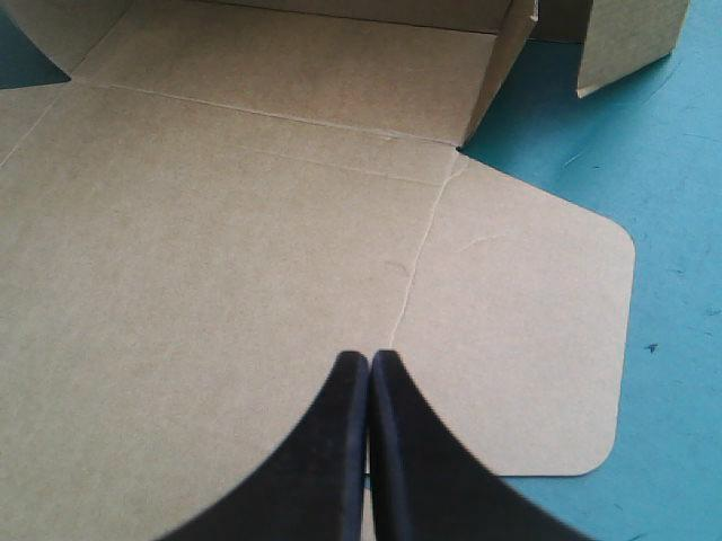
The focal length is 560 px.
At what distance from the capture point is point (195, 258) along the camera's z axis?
0.29m

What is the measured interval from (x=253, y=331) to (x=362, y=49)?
0.20 metres

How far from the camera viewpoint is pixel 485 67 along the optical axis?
1.131ft

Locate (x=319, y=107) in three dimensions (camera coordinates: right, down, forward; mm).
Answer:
(-24, -84, 341)

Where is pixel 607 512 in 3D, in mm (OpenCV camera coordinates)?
(94, 102, 214)

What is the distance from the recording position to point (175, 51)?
383 millimetres

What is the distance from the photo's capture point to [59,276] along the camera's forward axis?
0.969 feet

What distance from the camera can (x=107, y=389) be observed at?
261 mm

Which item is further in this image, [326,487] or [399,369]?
[399,369]

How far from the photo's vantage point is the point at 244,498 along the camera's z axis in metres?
0.07

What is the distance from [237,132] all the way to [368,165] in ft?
0.28

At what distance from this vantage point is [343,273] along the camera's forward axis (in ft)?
0.92

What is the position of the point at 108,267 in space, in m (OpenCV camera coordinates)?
(-0.132, 0.012, 0.295)

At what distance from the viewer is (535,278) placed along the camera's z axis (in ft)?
0.88

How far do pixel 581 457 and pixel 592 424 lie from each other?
1.5 cm

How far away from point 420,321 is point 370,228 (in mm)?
58

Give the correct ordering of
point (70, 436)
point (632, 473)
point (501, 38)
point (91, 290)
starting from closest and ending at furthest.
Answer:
point (632, 473)
point (70, 436)
point (91, 290)
point (501, 38)

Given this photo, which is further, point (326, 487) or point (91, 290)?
point (91, 290)

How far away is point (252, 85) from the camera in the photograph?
14.07 inches

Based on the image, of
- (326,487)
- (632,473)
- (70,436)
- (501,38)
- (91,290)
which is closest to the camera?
(326,487)

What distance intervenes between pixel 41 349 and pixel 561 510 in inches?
9.66

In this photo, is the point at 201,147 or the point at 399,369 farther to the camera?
the point at 201,147

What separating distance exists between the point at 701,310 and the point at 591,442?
0.08 metres
